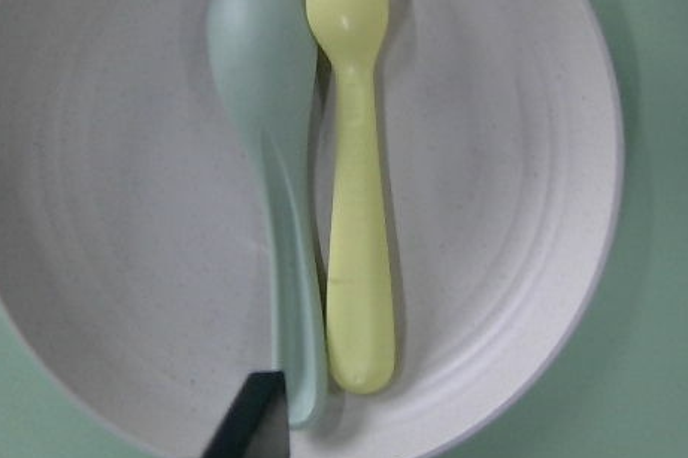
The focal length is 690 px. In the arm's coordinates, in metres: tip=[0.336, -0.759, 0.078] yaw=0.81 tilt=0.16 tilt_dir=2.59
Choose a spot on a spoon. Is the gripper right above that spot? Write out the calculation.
Spoon: at (261, 45)
Spot straight below the gripper: (487, 321)
Offset right in the image ≈ -0.068 m
Offset up in the image ≈ 0.089 m
Image right, in the arm's axes = (cos(yaw), sin(yaw)) = (cos(0.81), sin(0.81)) = (0.689, 0.724)
Image up, in the arm's axes = (-sin(yaw), cos(yaw)) = (-0.724, 0.689)
Move = offset right * image right + offset up * image up = -0.068 * (0.689, 0.724) + 0.089 * (-0.724, 0.689) = (-0.111, 0.012) m
Target = tip + move = (0.336, -0.759) + (-0.111, 0.012) = (0.225, -0.747) m
Distance to move = sqrt((-0.111)^2 + 0.012^2) = 0.112 m
Lined up (within 0.02 m)? 0.112 >= 0.02, so no
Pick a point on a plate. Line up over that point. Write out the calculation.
Plate: at (115, 212)
Spot straight below the gripper: (487, 321)
Offset right in the image ≈ -0.122 m
Offset up in the image ≈ 0.037 m
Image right, in the arm's axes = (cos(yaw), sin(yaw)) = (cos(0.81), sin(0.81)) = (0.689, 0.724)
Image up, in the arm's axes = (-sin(yaw), cos(yaw)) = (-0.724, 0.689)
Move = offset right * image right + offset up * image up = -0.122 * (0.689, 0.724) + 0.037 * (-0.724, 0.689) = (-0.111, -0.063) m
Target = tip + move = (0.336, -0.759) + (-0.111, -0.063) = (0.225, -0.822) m
Distance to move = sqrt((-0.111)^2 + (-0.063)^2) = 0.128 m
Lined up already (within 0.02 m)? 0.128 >= 0.02, so no
